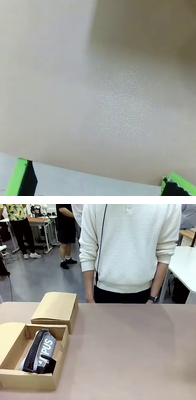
1. Camera-to-spot at pixel <28, 95> range? Roughly is fine. Say it as you would aloud.
Fourteen centimetres
2. 8 centimetres — is the spot at pixel <150, 53> closer than that to the camera?
Nope
3. Estimate the distance between the camera and the spot at pixel <152, 53>. Roughly is fine. Say it as you would aloud.
Fourteen centimetres
4. What depth would a depth sensor at the camera report for the spot at pixel <46, 36>? Roughly is fine. Say it as you would aloud.
Fourteen centimetres
